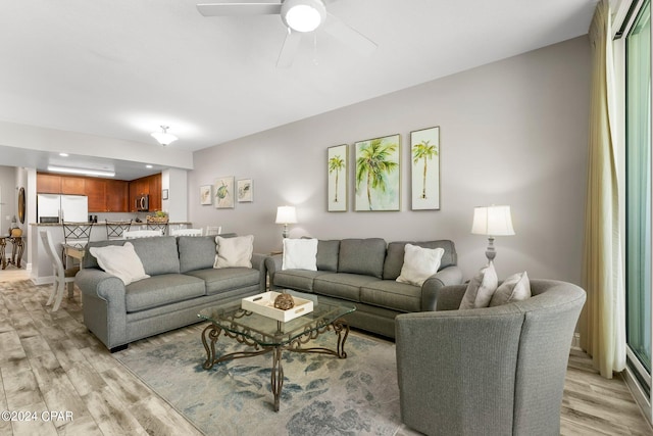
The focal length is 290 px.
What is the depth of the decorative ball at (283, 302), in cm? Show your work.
Edge pixels: (274, 301), (294, 301)
True span ~ 15.4 cm
Span in the image = 294 - 274 = 20 px
Depth = focal length * true span / span in the image = 290 * 15.4 / 20 = 223.3 cm
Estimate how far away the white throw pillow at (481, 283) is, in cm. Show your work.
Edge pixels: (491, 262), (467, 309)
True span ~ 29.5 cm
Span in the image = sqrt((491 - 467)**2 + (309 - 262)**2) = 53 px
Depth = focal length * true span / span in the image = 290 * 29.5 / 53 = 161.4 cm
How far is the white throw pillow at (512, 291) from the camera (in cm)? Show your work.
Edge pixels: (489, 302), (531, 293)
True span ~ 21.8 cm
Span in the image = sqrt((531 - 489)**2 + (302 - 293)**2) = 43 px
Depth = focal length * true span / span in the image = 290 * 21.8 / 43 = 147.0 cm
